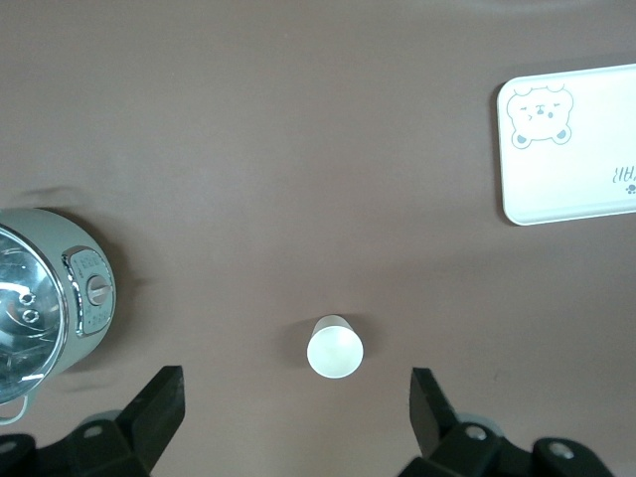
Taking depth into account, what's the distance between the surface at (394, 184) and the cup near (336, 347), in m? 0.258
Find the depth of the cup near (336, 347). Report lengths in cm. 52.0
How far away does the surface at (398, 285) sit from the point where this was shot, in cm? 61.0
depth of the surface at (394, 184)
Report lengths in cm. 59.2
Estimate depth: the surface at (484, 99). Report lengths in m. 0.580
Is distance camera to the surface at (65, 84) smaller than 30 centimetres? no
